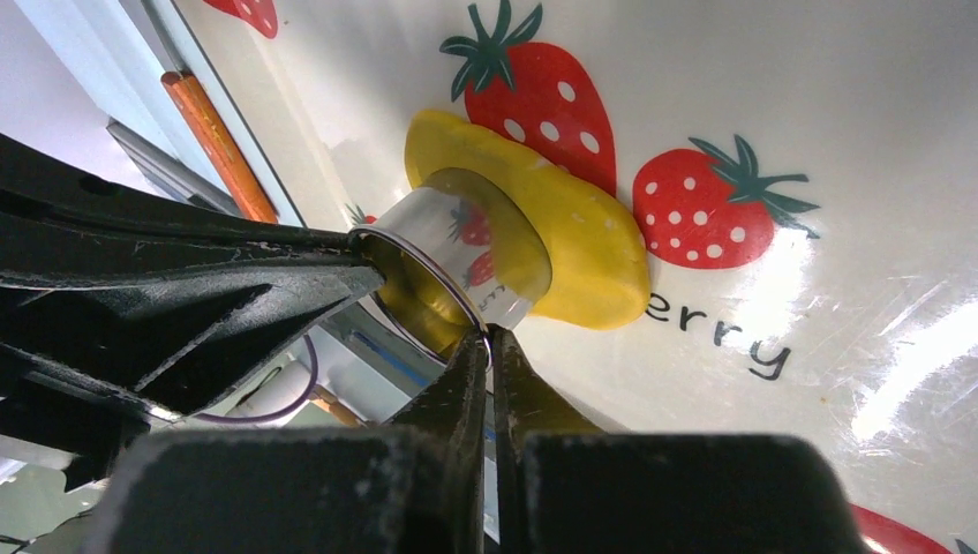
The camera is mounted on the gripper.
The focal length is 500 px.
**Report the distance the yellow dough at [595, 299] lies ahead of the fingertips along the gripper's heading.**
The yellow dough is 0.9 cm ahead.

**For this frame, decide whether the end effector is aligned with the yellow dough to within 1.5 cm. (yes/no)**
No.

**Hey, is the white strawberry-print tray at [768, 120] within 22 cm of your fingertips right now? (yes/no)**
Yes.

